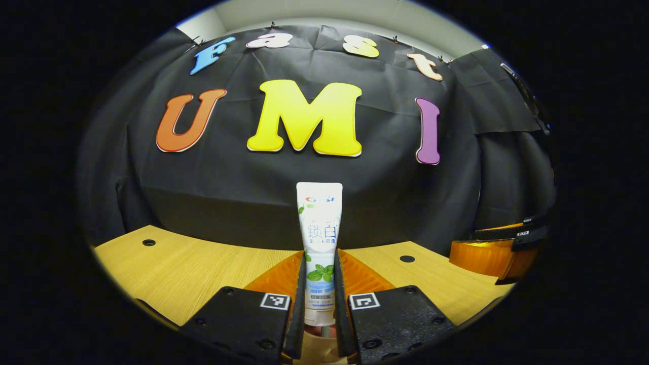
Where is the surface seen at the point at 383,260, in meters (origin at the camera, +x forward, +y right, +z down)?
(0.441, 0.184, 0.260)

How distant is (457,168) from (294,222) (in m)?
0.712

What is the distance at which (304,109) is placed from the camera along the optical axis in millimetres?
448

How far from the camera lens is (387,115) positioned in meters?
0.495

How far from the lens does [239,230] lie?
41.9 cm

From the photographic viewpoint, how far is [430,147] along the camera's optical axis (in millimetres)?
502

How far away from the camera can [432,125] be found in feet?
1.616

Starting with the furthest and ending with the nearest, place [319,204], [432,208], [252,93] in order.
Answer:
1. [432,208]
2. [252,93]
3. [319,204]

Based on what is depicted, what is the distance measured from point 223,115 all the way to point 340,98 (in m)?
0.387

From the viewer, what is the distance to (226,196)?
0.407 m

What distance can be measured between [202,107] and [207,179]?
11.67 inches

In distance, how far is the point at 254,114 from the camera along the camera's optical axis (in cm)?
42.2

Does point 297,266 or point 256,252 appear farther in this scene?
point 256,252

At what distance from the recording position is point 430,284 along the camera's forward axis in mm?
294

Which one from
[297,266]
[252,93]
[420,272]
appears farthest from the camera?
[252,93]

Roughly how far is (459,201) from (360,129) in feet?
1.962

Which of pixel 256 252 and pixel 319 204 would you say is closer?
pixel 319 204

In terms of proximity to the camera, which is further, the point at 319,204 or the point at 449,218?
the point at 449,218

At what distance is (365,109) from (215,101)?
52.0 cm

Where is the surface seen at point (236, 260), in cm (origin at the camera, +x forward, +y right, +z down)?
(34.3, -23.4, 21.6)

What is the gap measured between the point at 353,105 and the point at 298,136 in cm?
21.8

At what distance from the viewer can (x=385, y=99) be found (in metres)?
0.491

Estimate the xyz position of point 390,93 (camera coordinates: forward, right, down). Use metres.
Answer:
(0.493, 0.256, -0.421)
